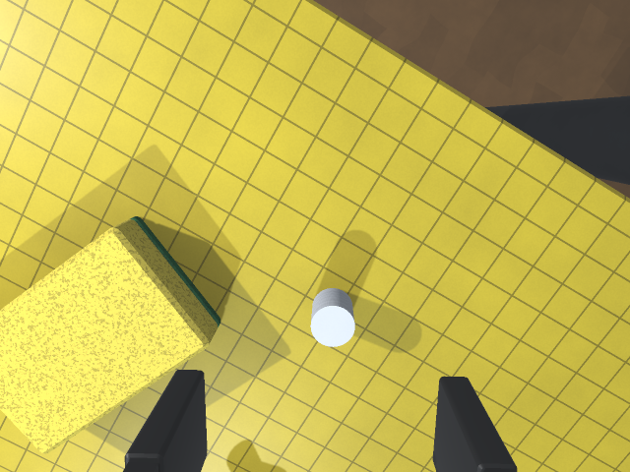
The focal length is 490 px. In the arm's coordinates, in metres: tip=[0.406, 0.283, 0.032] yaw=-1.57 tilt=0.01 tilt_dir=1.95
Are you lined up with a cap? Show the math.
Cap: pixel (333, 318)
Spot straight below the gripper: (324, 273)
Error right in the picture ≈ 0.004 m
Error up in the picture ≈ -0.013 m
Picture right, in the arm's axes = (cos(yaw), sin(yaw)) = (cos(-1.57), sin(-1.57)) = (0.001, -1.000)
Picture up, in the arm's axes = (-sin(yaw), cos(yaw)) = (1.000, 0.001)
Move = error right · picture right + error up · picture up = 0.004 · (0.001, -1.000) + (-0.013) · (1.000, 0.001) = (-0.013, -0.004) m
Goal = tip + move = (0.406, 0.283) + (-0.013, -0.004) = (0.393, 0.279) m
Distance to move = √((-0.013)² + (-0.004)²) = 0.014 m
Lined up (within 0.02 m)? 0.014 < 0.02, so yes
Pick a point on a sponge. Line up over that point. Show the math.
Sponge: pixel (97, 333)
Spot straight below the gripper: (324, 273)
Error right in the picture ≈ -0.097 m
Error up in the picture ≈ -0.022 m
Picture right, in the arm's axes = (cos(yaw), sin(yaw)) = (cos(-1.57), sin(-1.57)) = (0.001, -1.000)
Picture up, in the arm's axes = (-sin(yaw), cos(yaw)) = (1.000, 0.001)
Move = error right · picture right + error up · picture up = -0.097 · (0.001, -1.000) + (-0.022) · (1.000, 0.001) = (-0.022, 0.097) m
Goal = tip + move = (0.406, 0.283) + (-0.022, 0.097) = (0.384, 0.380) m
Distance to move = √((-0.022)² + 0.097²) = 0.099 m
Lined up before moving (within 0.02 m)? 0.099 ≥ 0.02, so no
